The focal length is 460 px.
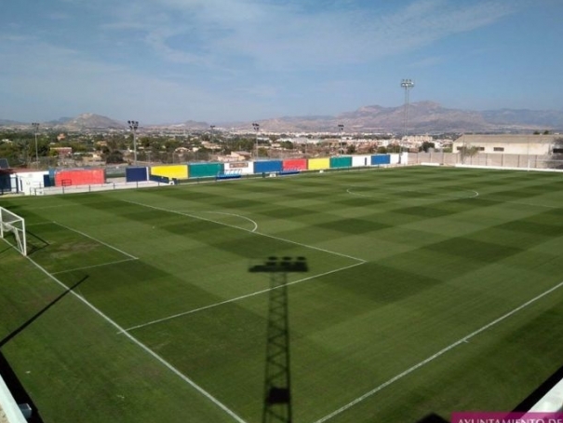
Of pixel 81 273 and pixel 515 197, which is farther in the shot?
pixel 515 197

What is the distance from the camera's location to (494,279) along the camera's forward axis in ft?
64.0

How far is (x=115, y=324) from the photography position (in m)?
15.7

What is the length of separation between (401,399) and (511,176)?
5974 centimetres

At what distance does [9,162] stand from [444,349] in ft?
204

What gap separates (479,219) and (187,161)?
45808 mm

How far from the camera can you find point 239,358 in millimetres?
13232

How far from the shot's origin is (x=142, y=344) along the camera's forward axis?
1421 centimetres

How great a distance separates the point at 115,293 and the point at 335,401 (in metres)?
10.9

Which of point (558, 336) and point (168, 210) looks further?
point (168, 210)

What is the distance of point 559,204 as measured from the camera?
38750mm

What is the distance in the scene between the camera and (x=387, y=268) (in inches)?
831

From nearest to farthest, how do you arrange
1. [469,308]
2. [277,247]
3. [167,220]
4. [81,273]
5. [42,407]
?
1. [42,407]
2. [469,308]
3. [81,273]
4. [277,247]
5. [167,220]

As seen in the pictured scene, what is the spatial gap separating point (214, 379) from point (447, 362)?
644cm

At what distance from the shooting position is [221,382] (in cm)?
1207

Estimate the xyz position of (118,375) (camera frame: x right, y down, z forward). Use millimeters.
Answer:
(-4330, 4372, 12483)

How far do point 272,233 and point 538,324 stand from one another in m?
16.1

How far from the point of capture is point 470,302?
1712 cm

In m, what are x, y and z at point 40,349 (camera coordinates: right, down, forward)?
(-7.21, 4.14, 14.10)

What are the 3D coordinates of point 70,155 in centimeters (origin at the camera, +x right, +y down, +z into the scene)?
(-3596, -960, 7975)

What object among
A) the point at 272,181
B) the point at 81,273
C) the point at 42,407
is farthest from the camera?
the point at 272,181

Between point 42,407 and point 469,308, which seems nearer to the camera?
point 42,407

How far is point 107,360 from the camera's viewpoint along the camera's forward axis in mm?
13343
